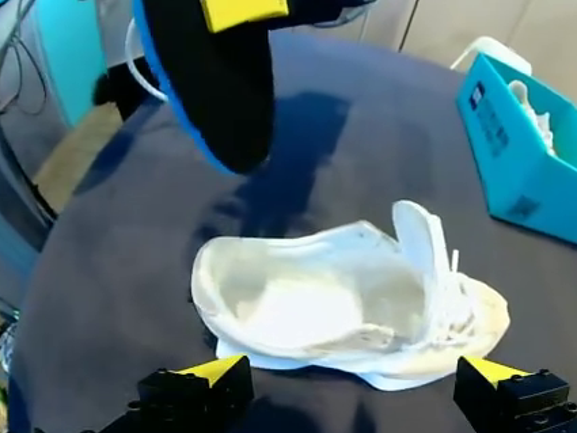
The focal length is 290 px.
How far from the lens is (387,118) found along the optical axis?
463 mm

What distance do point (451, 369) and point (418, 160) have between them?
310mm

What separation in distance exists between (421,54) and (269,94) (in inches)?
76.91

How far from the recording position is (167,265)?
297 millimetres

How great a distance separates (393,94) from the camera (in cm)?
52.0

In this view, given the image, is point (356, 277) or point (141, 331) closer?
point (356, 277)

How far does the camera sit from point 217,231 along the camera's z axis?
1.055ft

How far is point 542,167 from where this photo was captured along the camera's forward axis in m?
0.244

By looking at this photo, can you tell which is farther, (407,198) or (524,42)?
(524,42)

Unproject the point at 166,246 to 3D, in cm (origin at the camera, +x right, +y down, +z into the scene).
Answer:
(-14.3, 3.0, 31.0)

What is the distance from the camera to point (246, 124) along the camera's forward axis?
0.122 m

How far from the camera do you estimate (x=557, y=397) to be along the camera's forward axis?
0.039 m

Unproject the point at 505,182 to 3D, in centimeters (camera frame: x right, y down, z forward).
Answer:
(29.6, -5.9, 31.4)

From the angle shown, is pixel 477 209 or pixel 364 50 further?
pixel 364 50

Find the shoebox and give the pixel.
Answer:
[546,145]

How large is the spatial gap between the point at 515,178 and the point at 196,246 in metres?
0.410

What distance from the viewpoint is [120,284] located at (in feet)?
0.926

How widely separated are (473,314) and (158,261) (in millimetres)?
316
